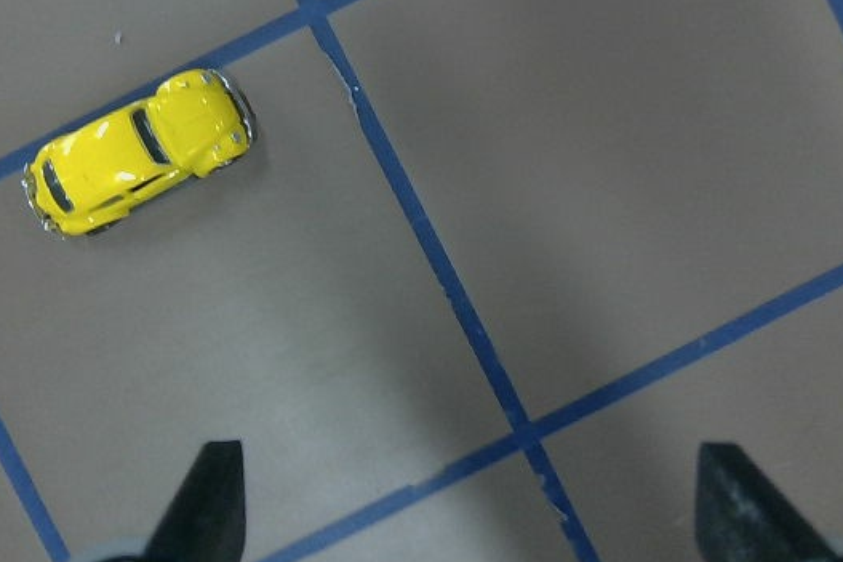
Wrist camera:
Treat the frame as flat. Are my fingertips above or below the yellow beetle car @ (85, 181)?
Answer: below
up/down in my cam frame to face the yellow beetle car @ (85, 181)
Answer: up
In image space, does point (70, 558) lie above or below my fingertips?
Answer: below
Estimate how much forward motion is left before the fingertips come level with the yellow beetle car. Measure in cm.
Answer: 19.6
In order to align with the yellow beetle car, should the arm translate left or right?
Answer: left
